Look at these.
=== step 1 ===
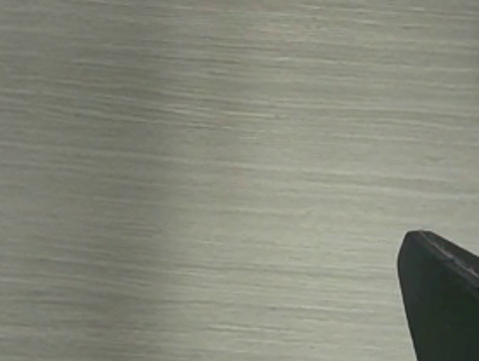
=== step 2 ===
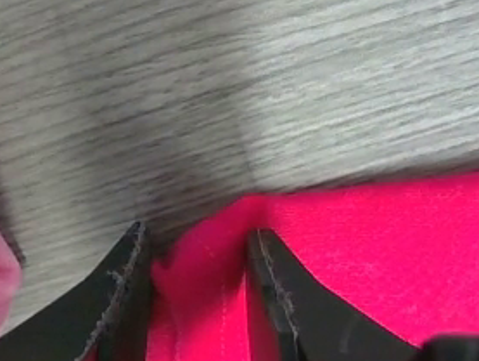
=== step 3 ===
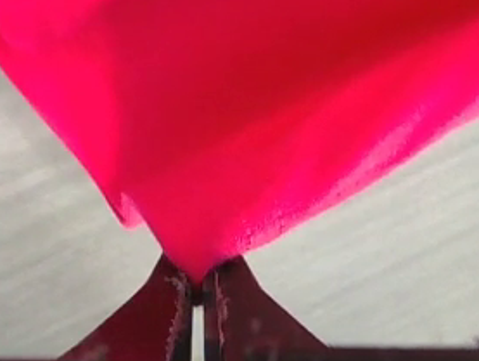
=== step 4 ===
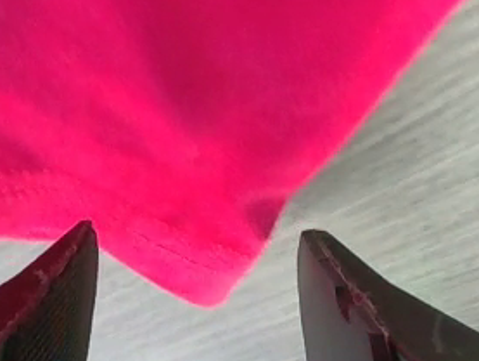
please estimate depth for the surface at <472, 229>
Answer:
16.0 cm
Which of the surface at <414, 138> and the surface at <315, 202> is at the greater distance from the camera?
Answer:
the surface at <315, 202>
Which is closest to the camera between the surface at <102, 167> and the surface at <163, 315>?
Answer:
the surface at <102, 167>
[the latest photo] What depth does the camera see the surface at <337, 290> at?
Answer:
10.8 cm
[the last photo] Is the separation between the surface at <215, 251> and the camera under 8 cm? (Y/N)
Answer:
N
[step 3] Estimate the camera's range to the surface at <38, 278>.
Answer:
23.7 cm
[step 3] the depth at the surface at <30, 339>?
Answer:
25.9 cm
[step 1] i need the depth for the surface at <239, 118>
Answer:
47.4 cm
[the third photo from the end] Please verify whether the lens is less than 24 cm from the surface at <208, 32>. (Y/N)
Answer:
Y
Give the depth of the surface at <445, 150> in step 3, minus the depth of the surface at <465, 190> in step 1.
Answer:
-20.4 cm
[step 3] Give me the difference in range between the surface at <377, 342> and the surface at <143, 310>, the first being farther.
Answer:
27.6 cm
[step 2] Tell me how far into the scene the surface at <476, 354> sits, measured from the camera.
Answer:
3.6 cm
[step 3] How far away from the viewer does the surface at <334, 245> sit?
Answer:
29.1 cm
